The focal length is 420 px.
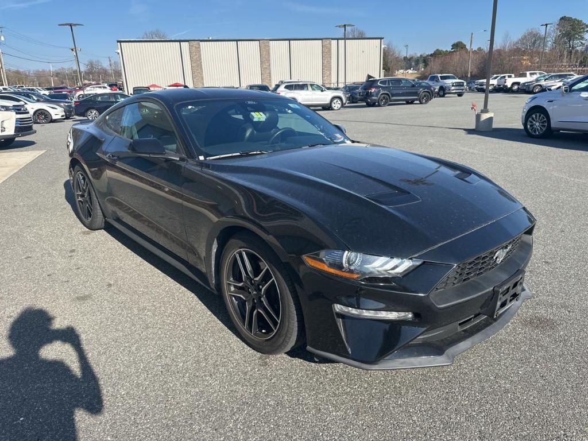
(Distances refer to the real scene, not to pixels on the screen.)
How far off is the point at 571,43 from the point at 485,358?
85608 millimetres

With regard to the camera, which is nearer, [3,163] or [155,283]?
[155,283]

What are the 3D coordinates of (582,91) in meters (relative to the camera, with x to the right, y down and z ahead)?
(6.74, -3.01, 9.89)

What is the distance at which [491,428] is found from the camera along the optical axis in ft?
6.74

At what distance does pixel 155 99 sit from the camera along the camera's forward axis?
11.9 ft

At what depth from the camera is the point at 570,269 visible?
12.1 ft

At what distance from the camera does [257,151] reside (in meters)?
3.26

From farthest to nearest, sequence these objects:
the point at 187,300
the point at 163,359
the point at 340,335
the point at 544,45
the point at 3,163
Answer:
1. the point at 544,45
2. the point at 3,163
3. the point at 187,300
4. the point at 163,359
5. the point at 340,335

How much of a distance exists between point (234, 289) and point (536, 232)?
348 cm

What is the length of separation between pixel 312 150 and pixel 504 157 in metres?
7.02

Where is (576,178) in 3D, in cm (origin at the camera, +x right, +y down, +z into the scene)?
(462, -68, 691)

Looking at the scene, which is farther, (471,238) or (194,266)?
(194,266)

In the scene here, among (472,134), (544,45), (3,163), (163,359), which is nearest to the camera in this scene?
(163,359)

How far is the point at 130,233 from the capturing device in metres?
3.94

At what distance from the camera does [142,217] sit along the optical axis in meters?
3.63

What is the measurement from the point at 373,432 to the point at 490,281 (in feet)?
3.20

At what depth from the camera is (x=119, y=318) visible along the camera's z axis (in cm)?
313

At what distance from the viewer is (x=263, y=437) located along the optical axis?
205 centimetres

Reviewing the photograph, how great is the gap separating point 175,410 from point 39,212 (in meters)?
4.80

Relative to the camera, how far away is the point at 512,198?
112 inches

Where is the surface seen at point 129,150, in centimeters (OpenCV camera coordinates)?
(-133, -57, 343)

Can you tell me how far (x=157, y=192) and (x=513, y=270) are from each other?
2521 millimetres

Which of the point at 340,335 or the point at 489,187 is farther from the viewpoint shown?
the point at 489,187
